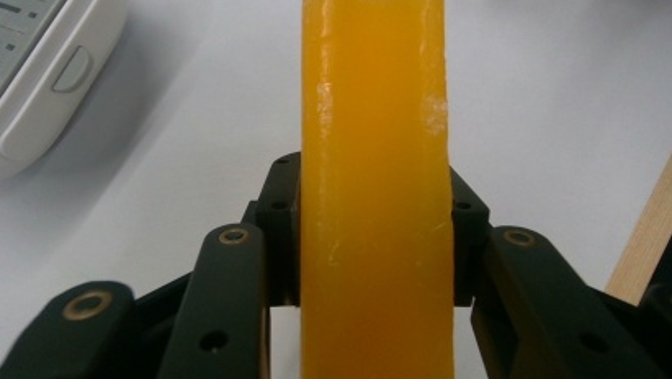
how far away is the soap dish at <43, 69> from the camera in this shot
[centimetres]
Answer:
Looks like 12.9 cm.
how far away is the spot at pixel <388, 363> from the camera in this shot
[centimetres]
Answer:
Looks like 7.0 cm.
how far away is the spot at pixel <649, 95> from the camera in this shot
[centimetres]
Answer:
Looks like 19.5 cm.
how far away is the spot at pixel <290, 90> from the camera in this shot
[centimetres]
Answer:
Looks like 18.5 cm.
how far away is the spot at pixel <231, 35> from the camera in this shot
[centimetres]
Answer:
Looks like 18.9 cm.
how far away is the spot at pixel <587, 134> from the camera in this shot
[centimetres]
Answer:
Looks like 18.9 cm.
